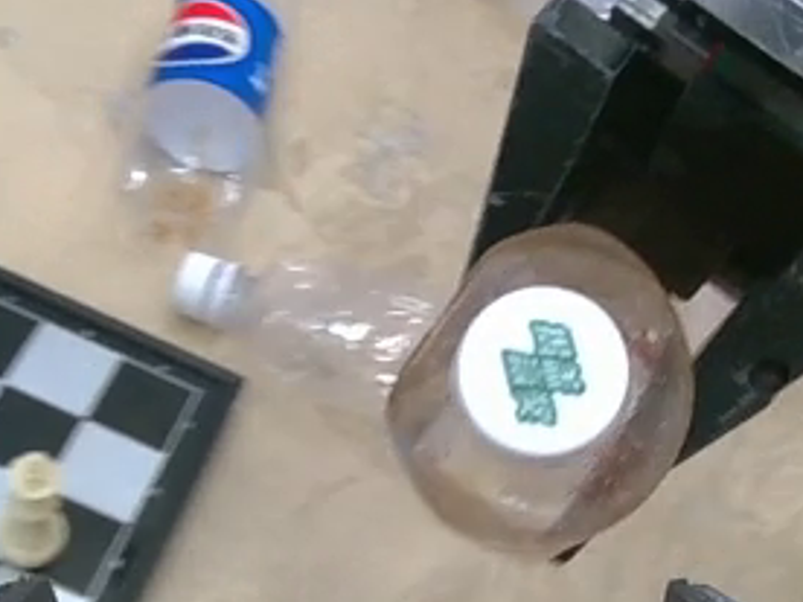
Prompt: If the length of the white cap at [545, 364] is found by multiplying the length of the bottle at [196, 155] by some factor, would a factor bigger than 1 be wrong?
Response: Yes

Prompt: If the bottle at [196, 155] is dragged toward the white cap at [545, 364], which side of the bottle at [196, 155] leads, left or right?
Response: Right

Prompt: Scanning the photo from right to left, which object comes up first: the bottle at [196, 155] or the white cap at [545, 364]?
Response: The white cap

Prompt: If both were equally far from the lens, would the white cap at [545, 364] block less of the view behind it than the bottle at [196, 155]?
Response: Yes

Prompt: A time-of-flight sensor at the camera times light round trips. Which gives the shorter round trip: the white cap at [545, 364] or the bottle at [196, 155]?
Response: The white cap

